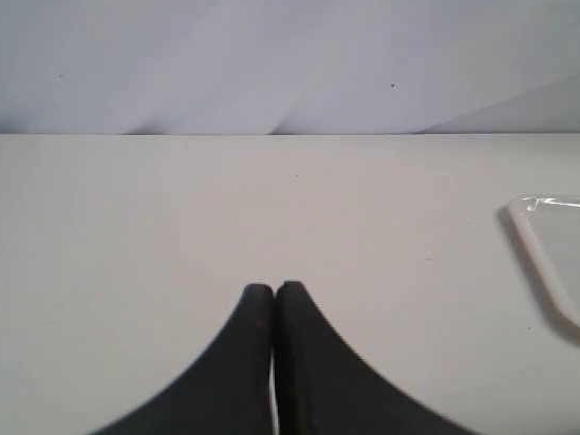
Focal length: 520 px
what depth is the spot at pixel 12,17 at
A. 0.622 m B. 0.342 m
A
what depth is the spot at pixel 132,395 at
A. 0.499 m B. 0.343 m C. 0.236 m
B
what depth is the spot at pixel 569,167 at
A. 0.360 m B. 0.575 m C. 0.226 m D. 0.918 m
B
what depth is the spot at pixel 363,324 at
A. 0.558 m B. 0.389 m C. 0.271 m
B
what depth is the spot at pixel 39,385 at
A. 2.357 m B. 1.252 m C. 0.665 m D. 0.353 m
D
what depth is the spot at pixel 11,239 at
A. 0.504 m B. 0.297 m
A
